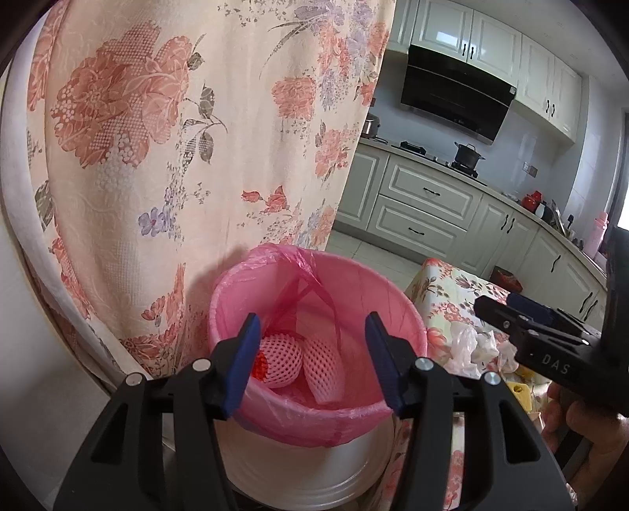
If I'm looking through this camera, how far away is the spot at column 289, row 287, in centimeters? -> 35.8
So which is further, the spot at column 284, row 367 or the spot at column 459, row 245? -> spot at column 459, row 245
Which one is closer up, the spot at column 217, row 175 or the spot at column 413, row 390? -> spot at column 413, row 390
